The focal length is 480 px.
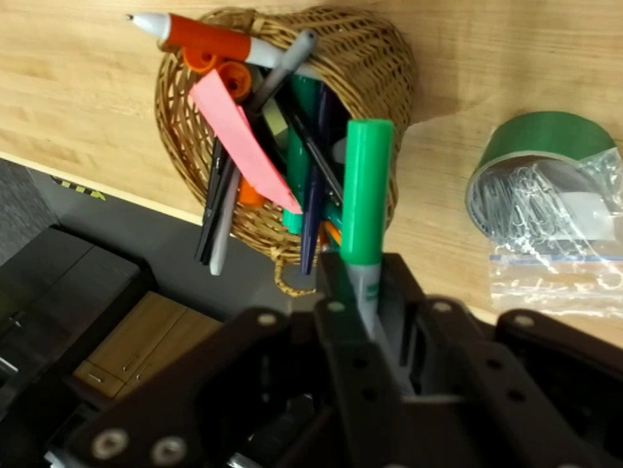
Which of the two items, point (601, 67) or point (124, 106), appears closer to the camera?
point (601, 67)

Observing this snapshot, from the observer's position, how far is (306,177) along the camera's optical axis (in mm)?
285

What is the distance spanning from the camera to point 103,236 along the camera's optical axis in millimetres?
3045

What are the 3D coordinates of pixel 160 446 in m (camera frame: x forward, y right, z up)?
(0.080, -0.026, -0.037)

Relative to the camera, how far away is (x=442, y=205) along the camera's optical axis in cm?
40.1

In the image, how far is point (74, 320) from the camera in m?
2.69

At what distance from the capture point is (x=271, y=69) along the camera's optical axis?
250 mm

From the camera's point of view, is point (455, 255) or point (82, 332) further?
point (82, 332)

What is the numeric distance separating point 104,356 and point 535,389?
2963mm

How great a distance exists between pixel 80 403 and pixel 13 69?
2.58 m

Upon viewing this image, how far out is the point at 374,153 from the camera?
0.15m

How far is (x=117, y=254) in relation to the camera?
3.10 m

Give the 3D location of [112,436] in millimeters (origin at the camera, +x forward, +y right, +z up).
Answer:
(80, -34, -35)

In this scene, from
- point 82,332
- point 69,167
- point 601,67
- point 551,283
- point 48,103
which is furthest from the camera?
point 82,332

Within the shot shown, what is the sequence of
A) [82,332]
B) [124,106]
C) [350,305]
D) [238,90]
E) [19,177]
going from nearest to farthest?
[350,305] → [238,90] → [124,106] → [82,332] → [19,177]

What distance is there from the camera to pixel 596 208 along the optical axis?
281 mm

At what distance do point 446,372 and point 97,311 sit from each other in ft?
9.73

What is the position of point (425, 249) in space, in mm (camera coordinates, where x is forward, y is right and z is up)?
(445, 104, -14)

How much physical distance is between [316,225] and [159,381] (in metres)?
0.20

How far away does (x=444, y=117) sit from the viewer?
0.35m

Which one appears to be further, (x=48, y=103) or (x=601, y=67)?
(x=48, y=103)

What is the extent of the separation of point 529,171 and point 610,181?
0.177 feet

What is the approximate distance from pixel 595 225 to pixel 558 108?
78mm
